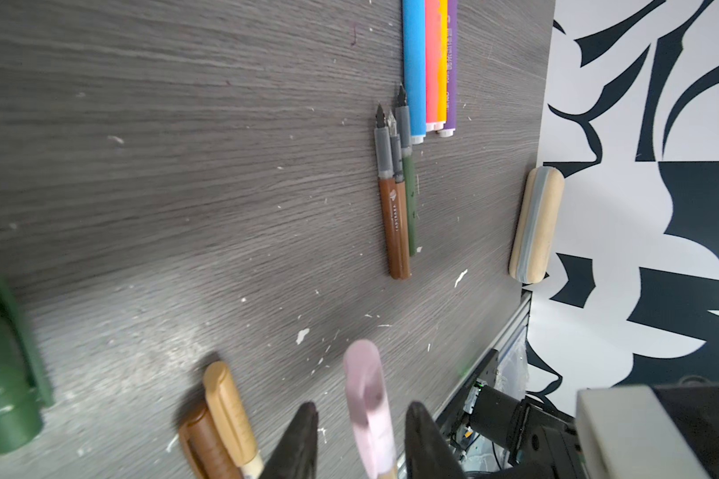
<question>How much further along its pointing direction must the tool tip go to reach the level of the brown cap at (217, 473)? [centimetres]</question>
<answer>2.7 centimetres</answer>
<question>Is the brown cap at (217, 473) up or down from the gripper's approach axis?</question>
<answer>down</answer>
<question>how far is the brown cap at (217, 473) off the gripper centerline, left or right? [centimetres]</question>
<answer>7.1 centimetres left</answer>
